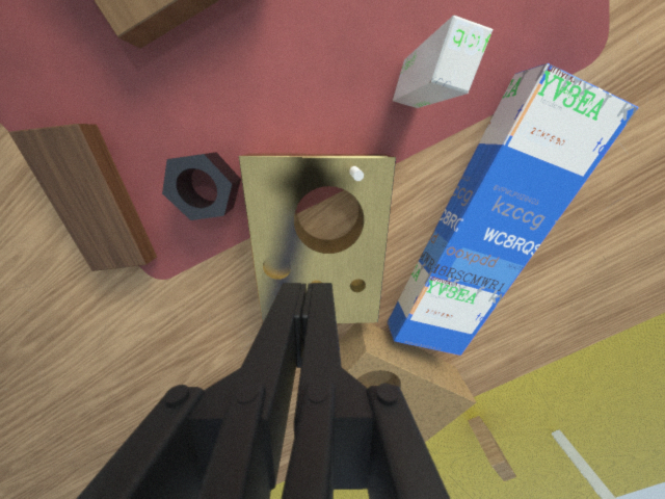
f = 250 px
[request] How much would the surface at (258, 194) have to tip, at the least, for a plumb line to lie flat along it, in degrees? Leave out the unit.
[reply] 90
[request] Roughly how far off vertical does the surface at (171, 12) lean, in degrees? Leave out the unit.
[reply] 0
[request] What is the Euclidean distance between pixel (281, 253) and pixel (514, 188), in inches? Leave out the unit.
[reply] 6
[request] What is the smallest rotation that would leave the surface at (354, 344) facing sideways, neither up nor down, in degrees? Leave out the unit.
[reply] 0
